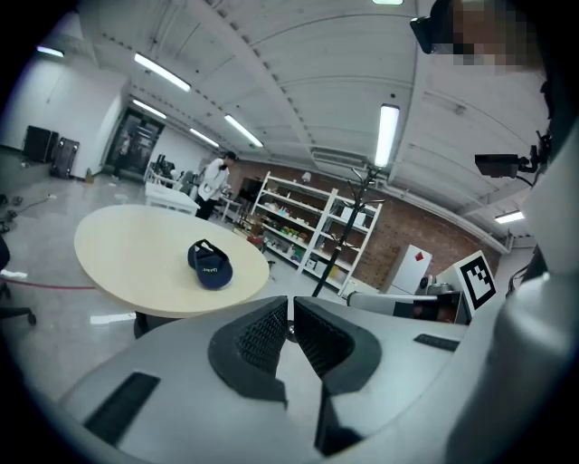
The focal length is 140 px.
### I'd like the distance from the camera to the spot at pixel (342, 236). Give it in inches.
It's 44.6 inches away.

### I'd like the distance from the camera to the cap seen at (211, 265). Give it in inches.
It's 18.7 inches away.

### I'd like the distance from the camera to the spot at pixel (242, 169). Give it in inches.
It's 205.0 inches away.

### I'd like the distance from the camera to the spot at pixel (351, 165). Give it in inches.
It's 105.2 inches away.

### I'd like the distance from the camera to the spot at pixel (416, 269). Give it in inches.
It's 78.2 inches away.

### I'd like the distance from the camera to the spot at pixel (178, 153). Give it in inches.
It's 160.5 inches away.

